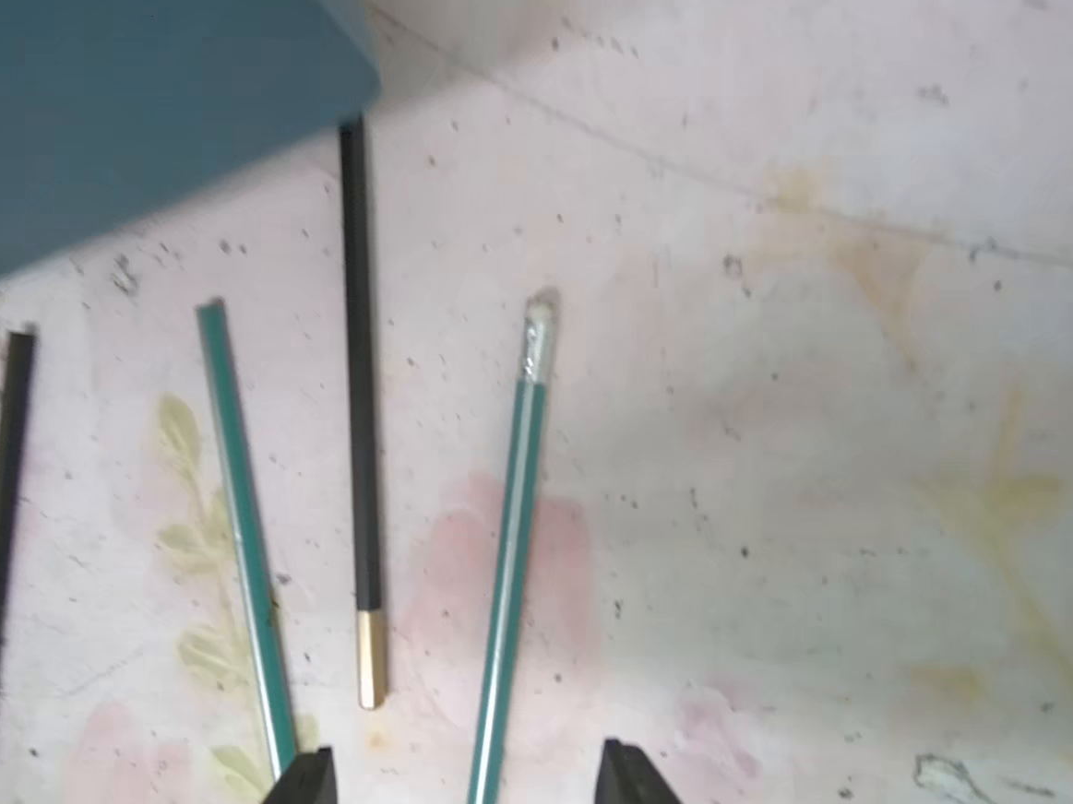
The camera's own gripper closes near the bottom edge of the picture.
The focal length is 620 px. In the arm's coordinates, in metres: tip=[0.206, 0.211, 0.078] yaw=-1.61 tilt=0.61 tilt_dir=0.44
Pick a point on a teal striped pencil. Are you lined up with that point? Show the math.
Teal striped pencil: at (506, 579)
Going straight down, the gripper lands at: (543, 663)
Gap right in the picture ≈ -0.009 m
Gap up in the picture ≈ 0.021 m
Picture right, in the arm's axes = (cos(yaw), sin(yaw)) = (cos(-1.61), sin(-1.61)) = (-0.039, -0.999)
Picture up, in the arm's axes = (-sin(yaw), cos(yaw)) = (0.999, -0.039)
Move = gap right × picture right + gap up × picture up = -0.009 × (-0.039, -0.999) + 0.021 × (0.999, -0.039) = (0.021, 0.008) m
Target = tip + move = (0.206, 0.211) + (0.021, 0.008) = (0.227, 0.219) m
Length of the move = √(0.021² + 0.008²) = 0.022 m
Lined up (within 0.02 m)? 0.022 ≥ 0.02, so no
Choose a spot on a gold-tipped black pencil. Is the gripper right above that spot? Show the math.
Gold-tipped black pencil: at (361, 388)
Going straight down, the gripper lands at: (543, 663)
Gap right in the picture ≈ -0.048 m
Gap up in the picture ≈ 0.067 m
Picture right, in the arm's axes = (cos(yaw), sin(yaw)) = (cos(-1.61), sin(-1.61)) = (-0.039, -0.999)
Picture up, in the arm's axes = (-sin(yaw), cos(yaw)) = (0.999, -0.039)
Move = gap right × picture right + gap up × picture up = -0.048 × (-0.039, -0.999) + 0.067 × (0.999, -0.039) = (0.069, 0.045) m
Target = tip + move = (0.206, 0.211) + (0.069, 0.045) = (0.275, 0.256) m
Length of the move = √(0.069² + 0.045²) = 0.082 m
Lined up (within 0.02 m)? 0.082 ≥ 0.02, so no
